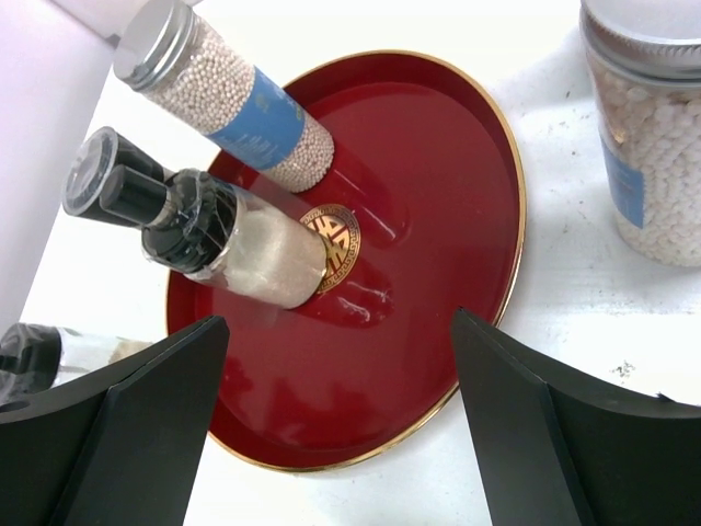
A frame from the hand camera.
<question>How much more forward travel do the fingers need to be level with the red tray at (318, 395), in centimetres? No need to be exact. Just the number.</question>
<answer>4</answer>
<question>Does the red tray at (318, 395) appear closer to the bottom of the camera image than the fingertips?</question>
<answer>yes</answer>
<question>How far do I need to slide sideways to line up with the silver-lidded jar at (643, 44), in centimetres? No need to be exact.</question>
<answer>right by 7</answer>
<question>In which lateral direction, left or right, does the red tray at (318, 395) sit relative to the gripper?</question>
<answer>left</answer>
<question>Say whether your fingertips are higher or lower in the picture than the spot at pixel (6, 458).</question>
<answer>higher</answer>
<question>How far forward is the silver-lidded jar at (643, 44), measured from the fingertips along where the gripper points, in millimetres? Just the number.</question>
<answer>15</answer>
